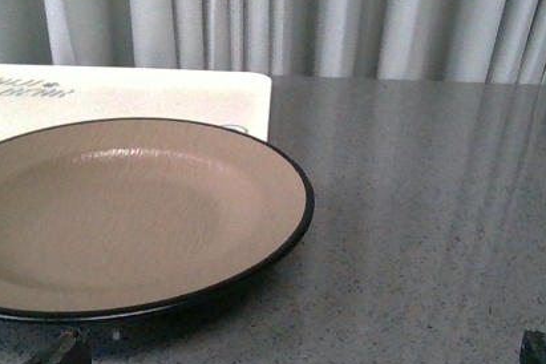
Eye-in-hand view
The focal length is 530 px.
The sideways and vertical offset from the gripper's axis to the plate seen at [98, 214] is 11 centimetres left and 9 centimetres down.
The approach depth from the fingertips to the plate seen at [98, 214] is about 22 centimetres.
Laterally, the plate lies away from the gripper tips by 11 centimetres left.
